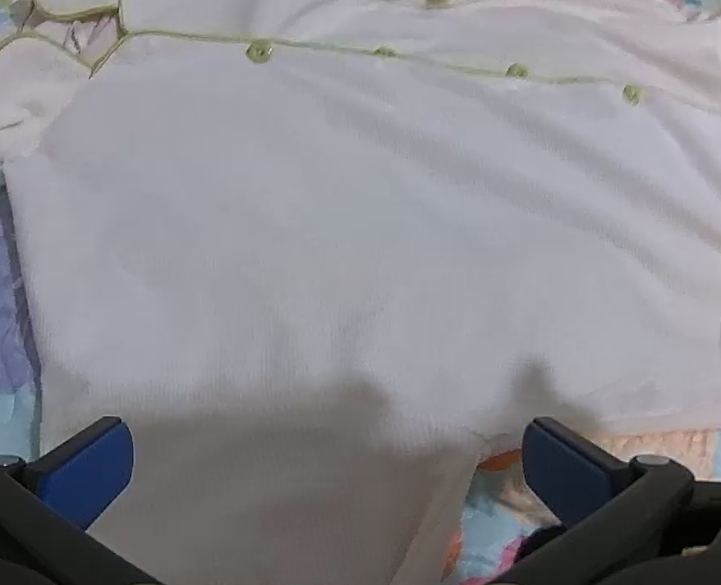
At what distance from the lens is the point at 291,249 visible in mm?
330

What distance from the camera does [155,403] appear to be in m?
0.27

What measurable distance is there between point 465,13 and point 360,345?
0.34 meters

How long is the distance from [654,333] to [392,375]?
0.17 metres

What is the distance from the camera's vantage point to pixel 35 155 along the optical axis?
341mm

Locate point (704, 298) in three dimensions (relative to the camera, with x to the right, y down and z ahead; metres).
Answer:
(0.228, 0.004, 0.362)

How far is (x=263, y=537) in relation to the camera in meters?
0.25

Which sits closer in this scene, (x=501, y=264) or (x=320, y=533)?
(x=320, y=533)

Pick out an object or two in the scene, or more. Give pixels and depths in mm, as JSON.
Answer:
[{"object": "cream button-up shirt", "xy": [395, 232], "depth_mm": 348}]

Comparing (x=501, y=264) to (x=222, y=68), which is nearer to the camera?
(x=501, y=264)

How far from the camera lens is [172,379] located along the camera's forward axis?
28.1 cm

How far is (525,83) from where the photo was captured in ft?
1.45

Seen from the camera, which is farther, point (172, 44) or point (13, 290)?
point (172, 44)

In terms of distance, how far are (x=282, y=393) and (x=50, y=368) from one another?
0.378ft

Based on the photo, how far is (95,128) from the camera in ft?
1.17

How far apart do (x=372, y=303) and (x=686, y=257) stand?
0.732 feet

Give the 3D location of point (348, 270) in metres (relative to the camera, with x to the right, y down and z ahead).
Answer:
(-0.006, -0.012, 0.329)

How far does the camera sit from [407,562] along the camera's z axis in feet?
0.84
